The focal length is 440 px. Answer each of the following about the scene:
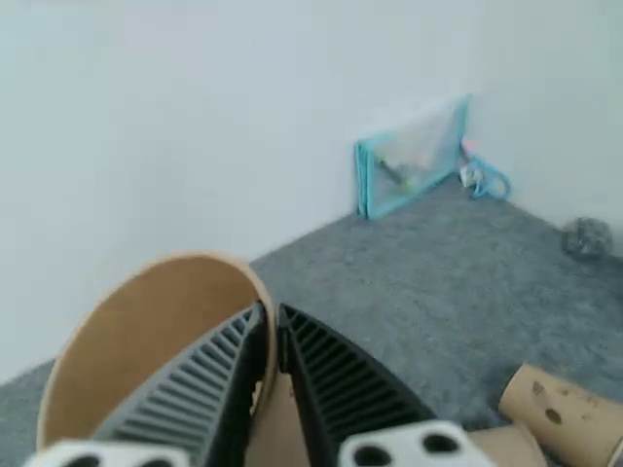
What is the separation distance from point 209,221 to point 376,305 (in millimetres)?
223

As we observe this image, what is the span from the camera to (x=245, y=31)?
438 millimetres

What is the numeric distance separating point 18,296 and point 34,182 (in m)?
0.118

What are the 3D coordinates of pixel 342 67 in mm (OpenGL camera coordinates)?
(39, 216, -540)

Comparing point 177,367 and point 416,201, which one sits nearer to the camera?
point 177,367

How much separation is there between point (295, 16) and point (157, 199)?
0.794 ft

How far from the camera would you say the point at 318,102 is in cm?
54.3

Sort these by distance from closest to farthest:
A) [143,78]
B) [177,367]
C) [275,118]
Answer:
[177,367] < [143,78] < [275,118]

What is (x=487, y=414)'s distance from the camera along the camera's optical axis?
42.3 centimetres

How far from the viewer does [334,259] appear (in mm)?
589

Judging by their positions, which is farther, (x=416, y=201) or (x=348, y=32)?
(x=416, y=201)

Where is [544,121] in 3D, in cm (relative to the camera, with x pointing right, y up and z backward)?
(34.2, 17.9, -64.4)

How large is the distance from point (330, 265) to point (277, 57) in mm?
260

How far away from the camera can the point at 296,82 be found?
19.97 inches

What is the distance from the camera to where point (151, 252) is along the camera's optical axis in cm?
49.0

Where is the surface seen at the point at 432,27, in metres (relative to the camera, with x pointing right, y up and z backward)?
(0.169, 0.298, -0.609)

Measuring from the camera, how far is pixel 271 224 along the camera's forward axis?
588 millimetres

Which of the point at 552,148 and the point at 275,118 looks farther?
the point at 552,148

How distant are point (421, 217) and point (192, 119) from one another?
36.3cm

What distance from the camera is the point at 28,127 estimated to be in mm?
357

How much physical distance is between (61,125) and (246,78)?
0.609 feet

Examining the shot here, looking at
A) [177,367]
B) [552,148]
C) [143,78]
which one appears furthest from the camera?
[552,148]

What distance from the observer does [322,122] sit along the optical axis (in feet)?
1.850
